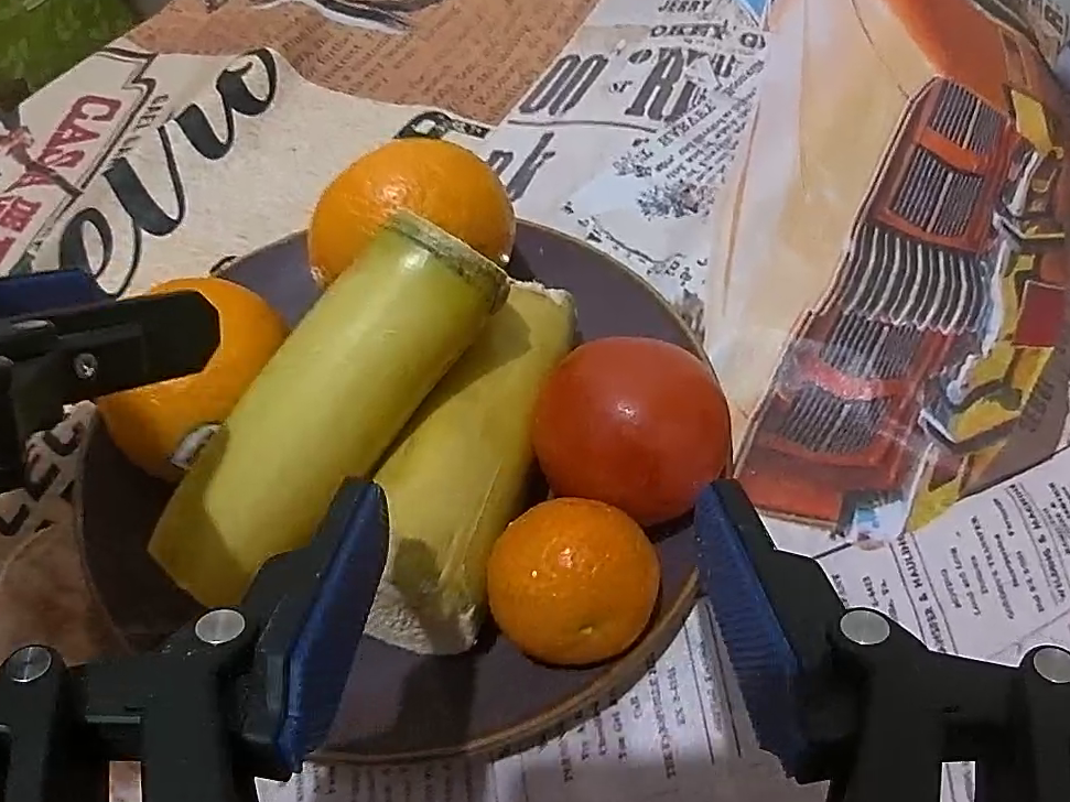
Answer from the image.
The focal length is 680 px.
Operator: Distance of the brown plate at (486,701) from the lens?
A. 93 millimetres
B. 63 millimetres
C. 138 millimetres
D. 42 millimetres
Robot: C
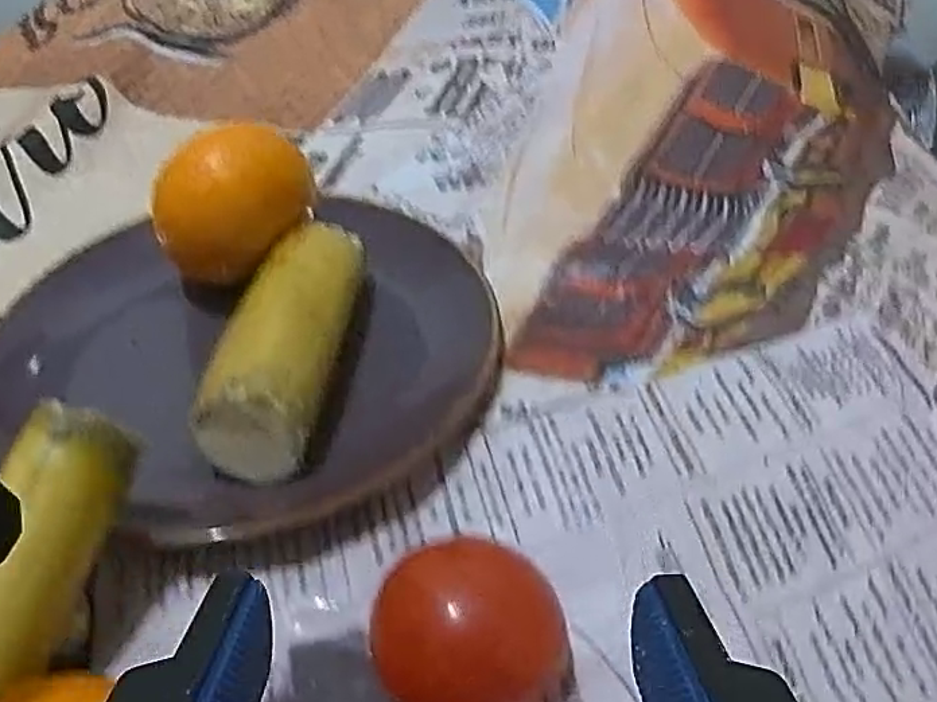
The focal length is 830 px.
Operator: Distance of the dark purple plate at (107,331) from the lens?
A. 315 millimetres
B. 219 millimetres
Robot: A
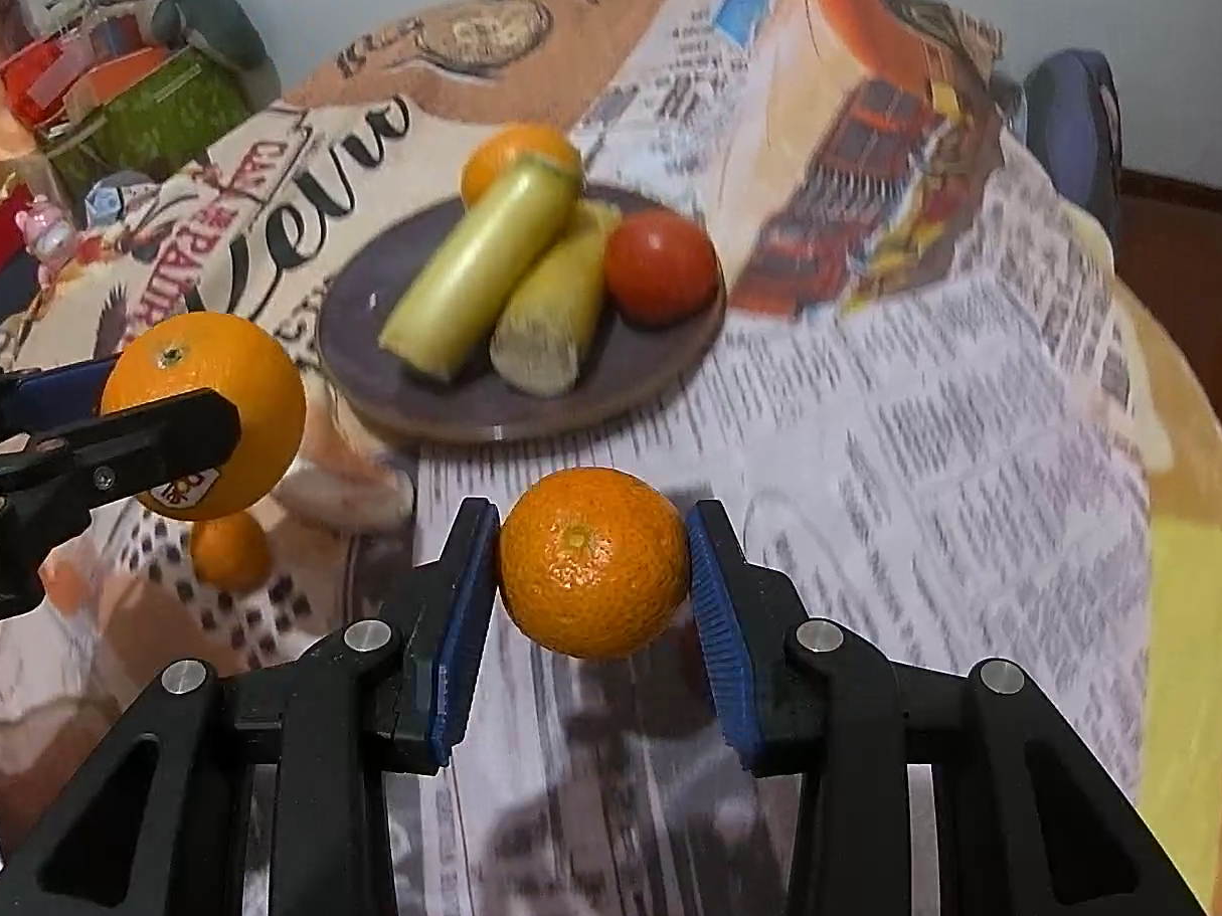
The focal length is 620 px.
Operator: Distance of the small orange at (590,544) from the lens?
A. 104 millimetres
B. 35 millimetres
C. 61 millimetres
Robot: A
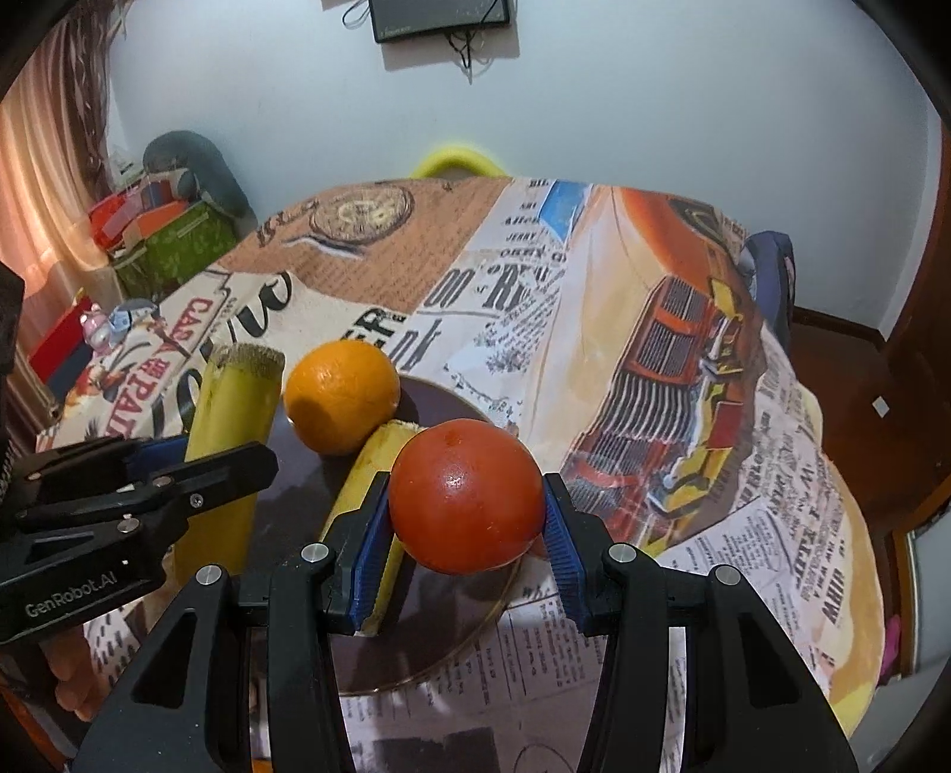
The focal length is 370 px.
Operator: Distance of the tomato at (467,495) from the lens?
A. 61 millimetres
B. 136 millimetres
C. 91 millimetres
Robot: C
